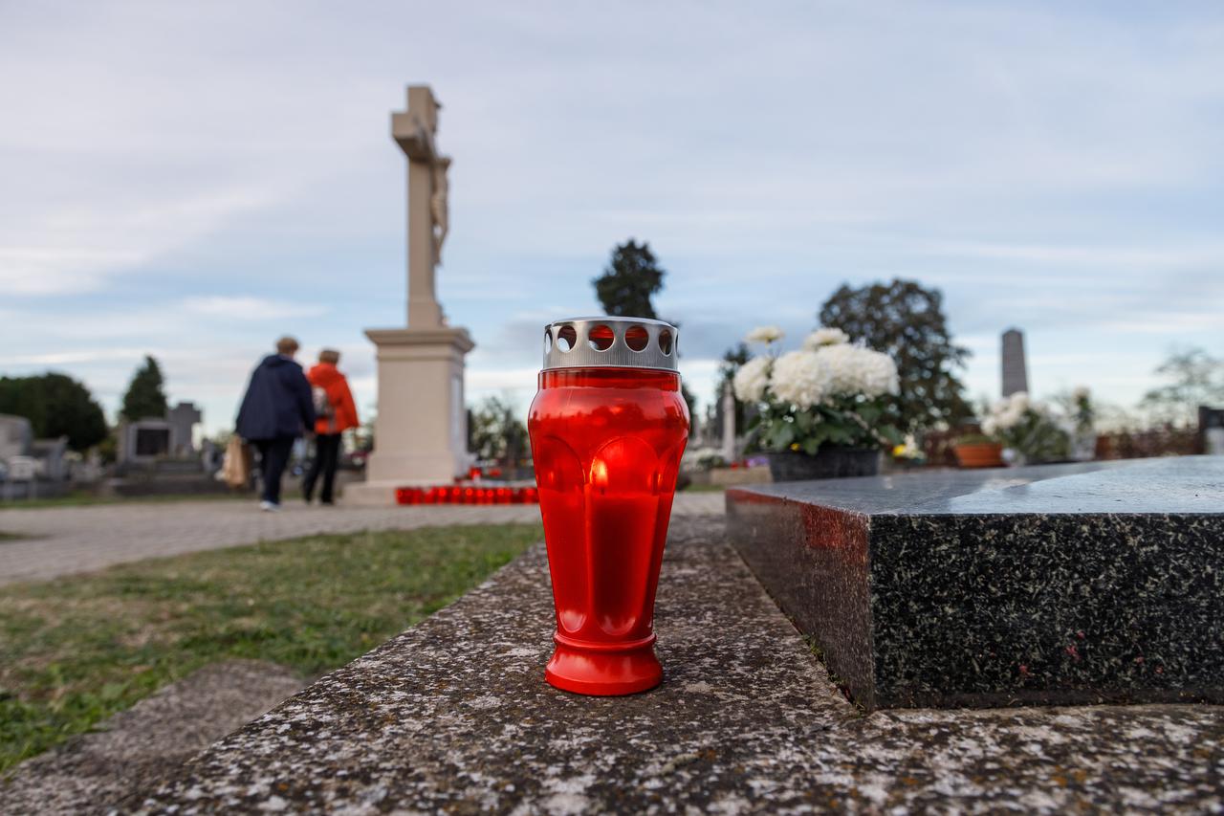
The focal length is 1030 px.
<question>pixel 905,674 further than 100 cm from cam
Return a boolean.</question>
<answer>false</answer>
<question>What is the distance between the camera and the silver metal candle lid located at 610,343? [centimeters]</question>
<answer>The camera is 60.7 cm from the silver metal candle lid located at 610,343.</answer>
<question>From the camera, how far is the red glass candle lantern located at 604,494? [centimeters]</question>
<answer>The depth is 60.5 cm.</answer>
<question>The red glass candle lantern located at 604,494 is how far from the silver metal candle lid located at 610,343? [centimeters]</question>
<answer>It's about 8.9 cm.</answer>
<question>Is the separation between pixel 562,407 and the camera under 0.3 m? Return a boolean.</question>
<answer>false</answer>
